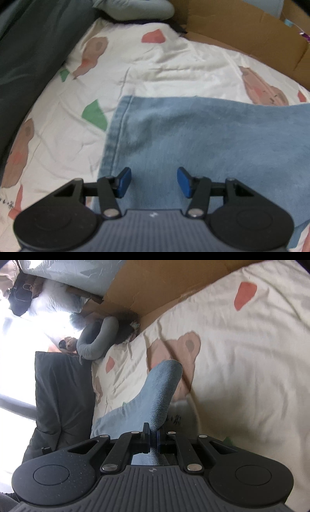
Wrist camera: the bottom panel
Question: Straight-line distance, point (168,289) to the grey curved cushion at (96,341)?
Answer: 42.1 cm

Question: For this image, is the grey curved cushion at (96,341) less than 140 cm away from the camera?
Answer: yes

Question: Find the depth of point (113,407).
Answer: 57.4 cm

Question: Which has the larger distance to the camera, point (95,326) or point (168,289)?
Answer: point (95,326)

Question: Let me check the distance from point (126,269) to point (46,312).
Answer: 59.8 cm

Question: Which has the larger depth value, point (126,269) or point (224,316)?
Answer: point (126,269)

